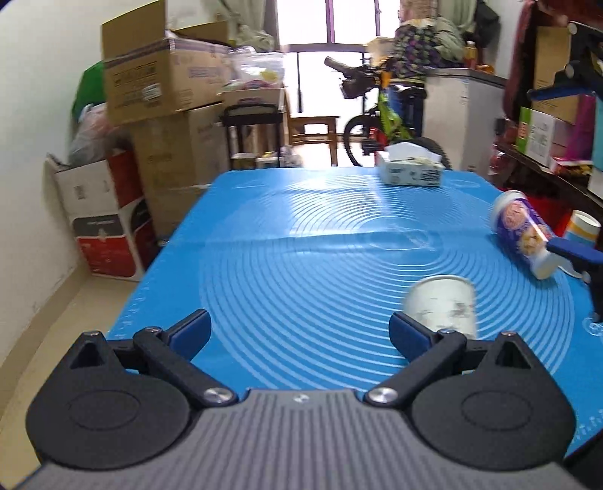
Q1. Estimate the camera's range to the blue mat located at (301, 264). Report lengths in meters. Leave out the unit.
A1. 0.341

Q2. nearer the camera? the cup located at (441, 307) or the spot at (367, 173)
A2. cup located at (441, 307)

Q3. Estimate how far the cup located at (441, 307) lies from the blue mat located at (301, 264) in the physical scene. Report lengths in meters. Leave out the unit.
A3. 0.187

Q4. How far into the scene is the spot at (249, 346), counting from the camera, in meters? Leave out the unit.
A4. 0.237

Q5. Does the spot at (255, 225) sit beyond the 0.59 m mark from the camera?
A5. Nope

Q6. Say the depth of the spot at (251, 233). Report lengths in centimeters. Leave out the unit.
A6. 40.8

